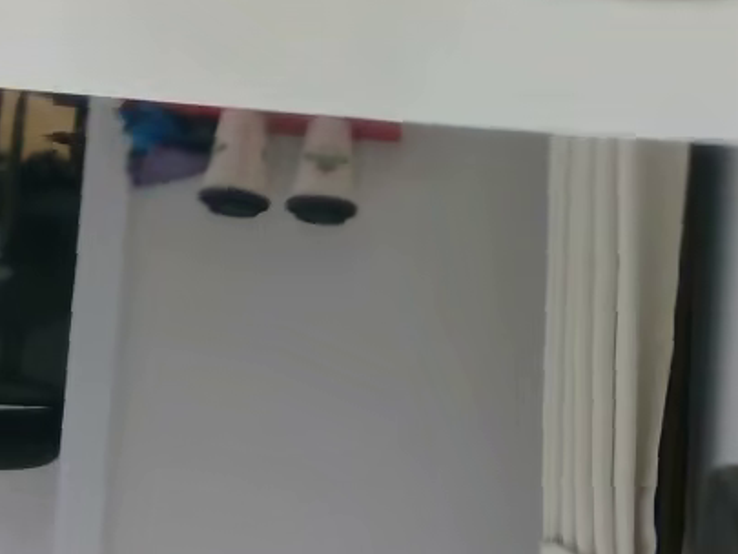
From the camera, how far is the spot at (361, 265)?
(A) 0.85m (B) 1.57m
B
If I'm looking through this camera, how far away is the spot at (128, 228)?
(A) 1.60m (B) 0.80m (C) 0.40m (D) 3.17m
A
Where along the depth axis is the spot at (215, 409), counting from the camera?
(A) 0.84m (B) 1.56m
B
From the camera's point of view, is the spot at (489, 347) or the spot at (547, 37) farther away?
(A) the spot at (547, 37) (B) the spot at (489, 347)
B
